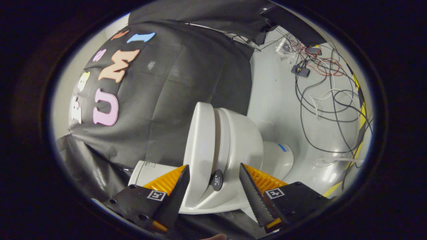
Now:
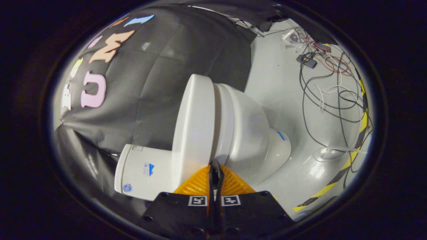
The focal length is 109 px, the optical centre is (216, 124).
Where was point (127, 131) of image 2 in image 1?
[139, 149]
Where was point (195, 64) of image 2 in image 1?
[200, 87]
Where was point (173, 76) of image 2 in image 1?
[181, 100]
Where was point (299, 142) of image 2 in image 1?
[300, 151]
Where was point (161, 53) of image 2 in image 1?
[168, 77]
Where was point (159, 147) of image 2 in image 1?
[170, 164]
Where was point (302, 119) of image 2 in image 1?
[302, 129]
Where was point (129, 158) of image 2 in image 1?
[142, 173]
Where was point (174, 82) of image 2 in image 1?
[182, 105]
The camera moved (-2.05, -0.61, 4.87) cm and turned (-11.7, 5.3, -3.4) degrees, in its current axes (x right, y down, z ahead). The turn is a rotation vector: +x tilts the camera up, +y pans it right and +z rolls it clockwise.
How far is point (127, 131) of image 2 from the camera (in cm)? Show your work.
In image 1: (139, 149)
Lens distortion: too large to triangulate
Depth ≈ 57.3 cm
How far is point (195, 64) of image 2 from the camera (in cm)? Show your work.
In image 1: (200, 87)
Lens distortion: too large to triangulate
Depth ≈ 56.9 cm
